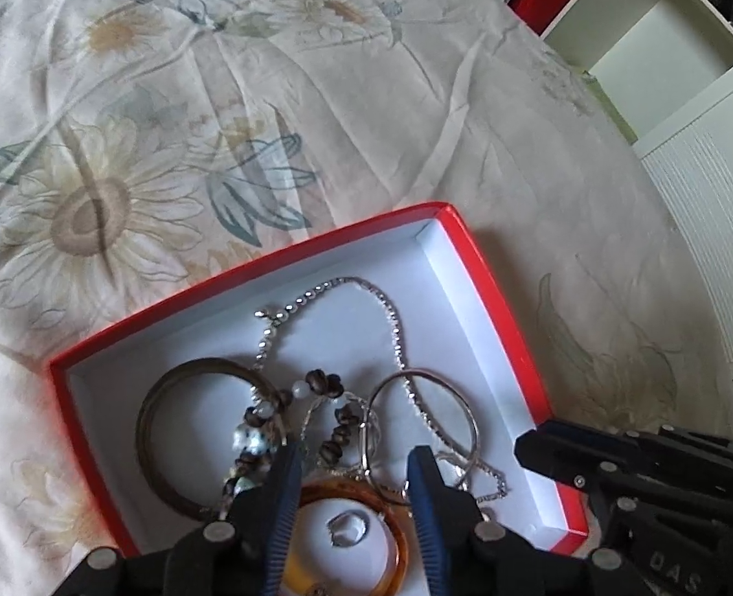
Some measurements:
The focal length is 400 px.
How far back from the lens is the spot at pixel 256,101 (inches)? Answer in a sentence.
Seen from the camera, the spot at pixel 256,101 lies at a depth of 9.3 in.
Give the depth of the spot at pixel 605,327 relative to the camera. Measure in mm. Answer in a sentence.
The camera is separated from the spot at pixel 605,327 by 267 mm.
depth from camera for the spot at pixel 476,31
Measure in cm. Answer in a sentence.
Measured from the camera, the spot at pixel 476,31 is 36.7 cm away.
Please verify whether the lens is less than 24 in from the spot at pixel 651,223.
Yes.
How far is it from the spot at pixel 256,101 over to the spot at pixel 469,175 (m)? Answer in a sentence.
Measured point to point, the spot at pixel 256,101 and the spot at pixel 469,175 are 0.152 m apart.
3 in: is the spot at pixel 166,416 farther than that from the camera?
Yes.
